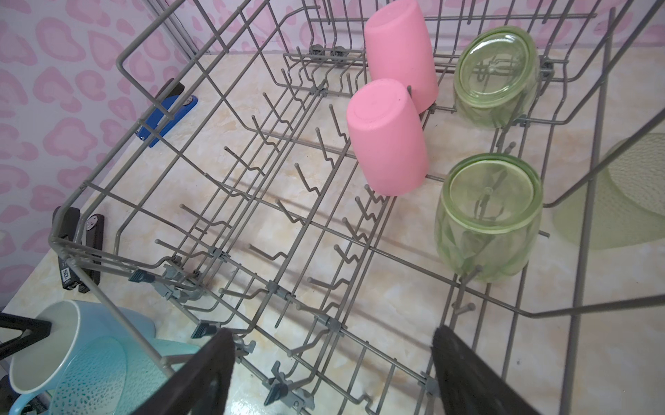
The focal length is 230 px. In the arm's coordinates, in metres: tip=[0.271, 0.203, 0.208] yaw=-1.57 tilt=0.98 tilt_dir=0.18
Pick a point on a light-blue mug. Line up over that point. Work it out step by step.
Light-blue mug: at (81, 320)
Where the gripper would land: (373, 341)
Error right in the picture ≈ -0.281 m
Error up in the picture ≈ 0.018 m
Picture right, in the arm's axes = (cos(yaw), sin(yaw)) = (cos(-1.57), sin(-1.57)) = (0.001, -1.000)
Picture up, in the arm's axes = (-sin(yaw), cos(yaw)) = (1.000, 0.001)
Move = error right × picture right + error up × picture up = -0.281 × (0.001, -1.000) + 0.018 × (1.000, 0.001) = (0.018, 0.281) m
New position = tip + move = (0.271, 0.203) + (0.018, 0.281) = (0.289, 0.484) m
Length of the move = √(0.018² + 0.281²) = 0.282 m
Lined up before moving (within 0.02 m)? 0.282 ≥ 0.02, so no
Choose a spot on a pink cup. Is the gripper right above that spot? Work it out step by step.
Pink cup: at (382, 114)
Where the gripper would land: (373, 341)
Error right in the picture ≈ 0.036 m
Error up in the picture ≈ 0.166 m
Picture right, in the arm's axes = (cos(yaw), sin(yaw)) = (cos(-1.57), sin(-1.57)) = (0.001, -1.000)
Picture up, in the arm's axes = (-sin(yaw), cos(yaw)) = (1.000, 0.001)
Move = error right × picture right + error up × picture up = 0.036 × (0.001, -1.000) + 0.166 × (1.000, 0.001) = (0.166, -0.036) m
New position = tip + move = (0.271, 0.203) + (0.166, -0.036) = (0.437, 0.167) m
Length of the move = √(0.166² + (-0.036)²) = 0.170 m
Lined up (within 0.02 m)? 0.170 ≥ 0.02, so no
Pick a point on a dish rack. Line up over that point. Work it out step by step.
Dish rack: at (275, 124)
Where the gripper would land: (373, 341)
Error right in the picture ≈ -0.153 m
Error up in the picture ≈ 0.346 m
Picture right, in the arm's axes = (cos(yaw), sin(yaw)) = (cos(-1.57), sin(-1.57)) = (0.001, -1.000)
Picture up, in the arm's axes = (-sin(yaw), cos(yaw)) = (1.000, 0.001)
Move = error right × picture right + error up × picture up = -0.153 × (0.001, -1.000) + 0.346 × (1.000, 0.001) = (0.346, 0.153) m
New position = tip + move = (0.271, 0.203) + (0.346, 0.153) = (0.617, 0.356) m
Length of the move = √(0.346² + 0.153²) = 0.378 m
Lined up before moving (within 0.02 m)? 0.378 ≥ 0.02, so no
